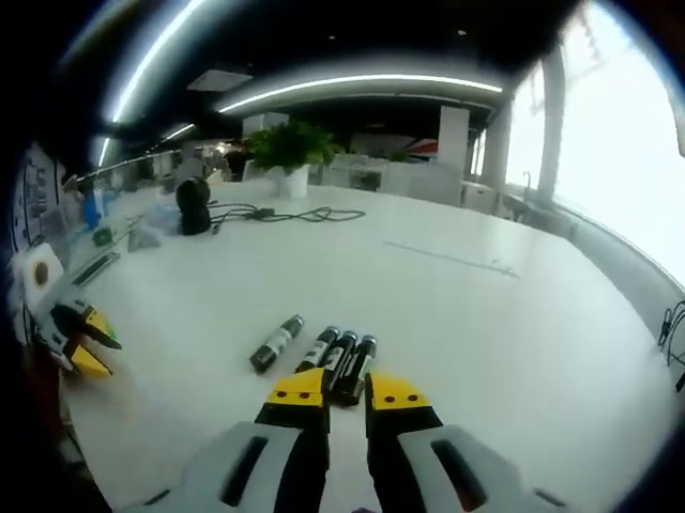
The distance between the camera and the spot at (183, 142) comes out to 3.90 m.
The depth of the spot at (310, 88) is 3.58 m.
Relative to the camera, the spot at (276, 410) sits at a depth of 0.07 m.
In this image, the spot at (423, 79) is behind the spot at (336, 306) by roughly 2.69 m.
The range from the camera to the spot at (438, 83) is 3.04 m.
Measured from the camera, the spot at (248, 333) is 0.21 m away.
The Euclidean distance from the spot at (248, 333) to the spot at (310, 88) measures 5.07 m.
